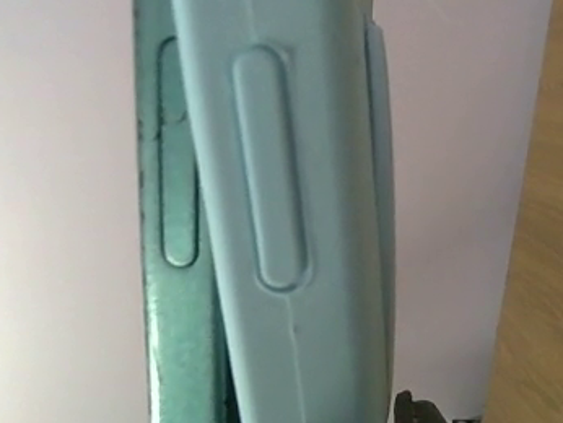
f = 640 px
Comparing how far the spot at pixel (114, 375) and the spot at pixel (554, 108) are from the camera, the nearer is the spot at pixel (554, 108).
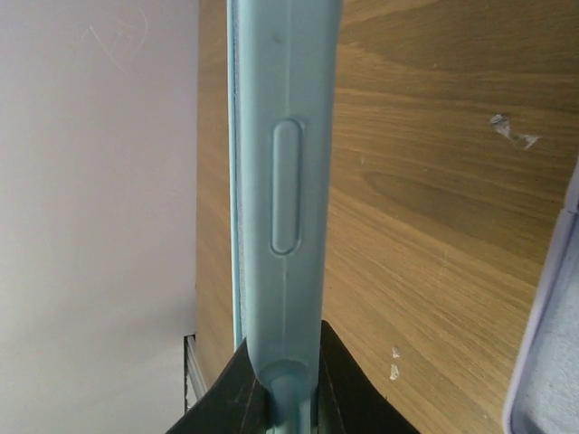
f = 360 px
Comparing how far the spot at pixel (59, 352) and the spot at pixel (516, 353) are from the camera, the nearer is the spot at pixel (516, 353).
